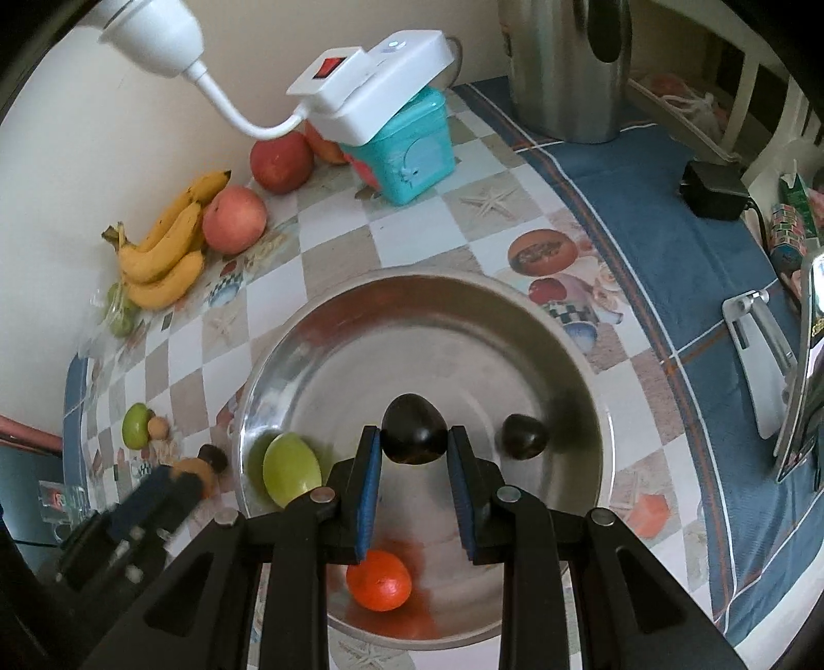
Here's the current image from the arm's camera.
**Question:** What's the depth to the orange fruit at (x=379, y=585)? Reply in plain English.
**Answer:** Measured from the camera, the orange fruit at (x=379, y=585) is 13.5 centimeters away.

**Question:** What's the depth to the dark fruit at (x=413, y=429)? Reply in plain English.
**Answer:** Measured from the camera, the dark fruit at (x=413, y=429) is 11.2 centimeters away.

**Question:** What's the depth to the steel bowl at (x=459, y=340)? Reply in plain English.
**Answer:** Measured from the camera, the steel bowl at (x=459, y=340) is 19.7 centimeters away.

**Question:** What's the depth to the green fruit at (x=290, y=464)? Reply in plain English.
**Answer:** Measured from the camera, the green fruit at (x=290, y=464) is 17.5 centimeters away.

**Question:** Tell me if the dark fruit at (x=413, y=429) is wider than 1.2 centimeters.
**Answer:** Yes

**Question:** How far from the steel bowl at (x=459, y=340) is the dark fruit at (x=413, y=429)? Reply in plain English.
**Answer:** A straight line from the dark fruit at (x=413, y=429) to the steel bowl at (x=459, y=340) would be 9.7 centimeters long.

